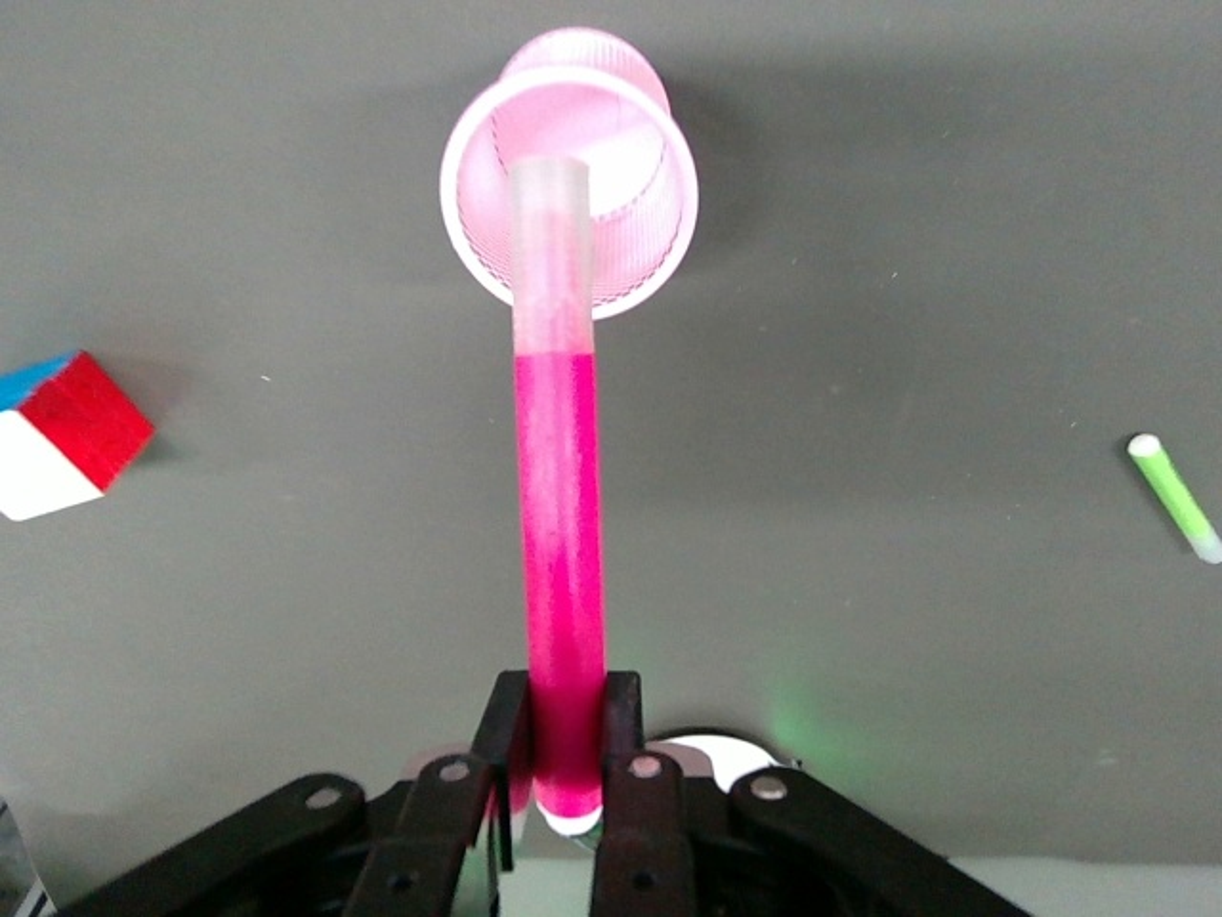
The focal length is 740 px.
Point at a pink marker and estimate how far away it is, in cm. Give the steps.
Location: (554, 325)
Edge pixels: (547, 157), (572, 834)
Size in the image = √((572 - 547)² + (834 - 157)²) = 677 px
Real size ≈ 13.0 cm
Distance = focal length · real size / size in the image = 740 · 13.0 / 677 = 14.2 cm
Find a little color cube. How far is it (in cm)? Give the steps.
Location: (73, 430)
Edge pixels: (42, 364), (87, 500)
Size in the image = √((87 - 42)² + (500 - 364)²) = 143 px
Real size ≈ 7.9 cm
Distance = focal length · real size / size in the image = 740 · 7.9 / 143 = 40.9 cm
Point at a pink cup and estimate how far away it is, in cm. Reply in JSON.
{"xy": [562, 71], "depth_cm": 23.5}
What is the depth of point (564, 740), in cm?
14.1
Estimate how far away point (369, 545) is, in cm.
50.3
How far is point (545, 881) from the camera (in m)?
0.83
